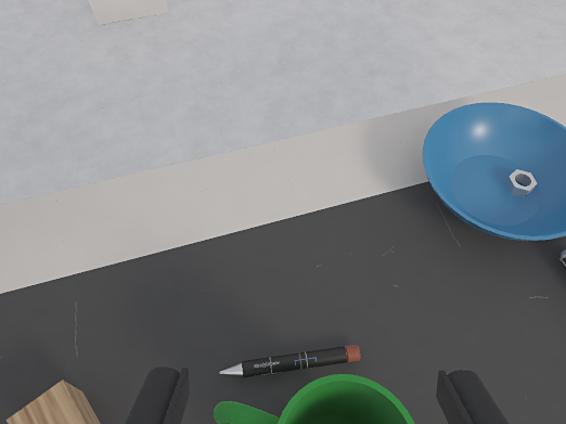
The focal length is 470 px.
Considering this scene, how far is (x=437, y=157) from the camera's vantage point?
1.274 ft

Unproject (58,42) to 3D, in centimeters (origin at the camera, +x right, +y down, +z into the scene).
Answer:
(-73.5, -55.3, 151.3)

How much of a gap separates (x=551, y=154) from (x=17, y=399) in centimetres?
43.9

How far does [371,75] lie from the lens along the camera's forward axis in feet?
4.65

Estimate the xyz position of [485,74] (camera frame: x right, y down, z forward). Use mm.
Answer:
(618, -421, 1416)

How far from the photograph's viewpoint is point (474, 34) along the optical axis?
1.52 metres

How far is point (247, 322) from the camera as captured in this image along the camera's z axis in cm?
33.1

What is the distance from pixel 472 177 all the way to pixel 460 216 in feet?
0.23

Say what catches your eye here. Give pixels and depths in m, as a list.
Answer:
- nut [524, 180]: 0.387 m
- bowl [501, 148]: 0.405 m
- pen [295, 361]: 0.306 m

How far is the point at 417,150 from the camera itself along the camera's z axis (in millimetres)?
416

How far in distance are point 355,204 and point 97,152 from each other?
41.42 inches

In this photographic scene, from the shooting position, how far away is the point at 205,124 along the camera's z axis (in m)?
1.31

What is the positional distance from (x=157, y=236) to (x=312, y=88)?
1.11 meters

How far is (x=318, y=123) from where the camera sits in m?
1.31

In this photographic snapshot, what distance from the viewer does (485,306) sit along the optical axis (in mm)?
336
